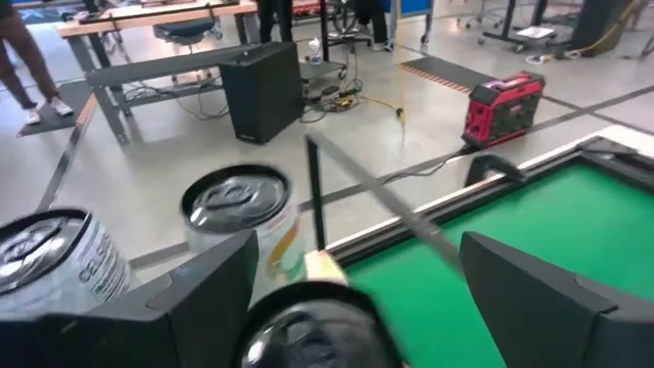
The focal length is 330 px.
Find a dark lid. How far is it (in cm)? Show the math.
Position in the image: (246, 197)
Edge pixels: (192, 210), (286, 192)
Span in the image = √((286 − 192)² + (210 − 192)²) = 96 px
Real span ≈ 4.5 cm
Distance = focal length × real span ÷ span in the image = 330 × 4.5 ÷ 96 = 15.5 cm
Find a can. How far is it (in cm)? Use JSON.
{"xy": [66, 272], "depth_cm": 13.2}
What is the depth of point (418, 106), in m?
2.850
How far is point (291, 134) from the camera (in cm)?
249.8
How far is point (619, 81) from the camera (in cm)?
300.3
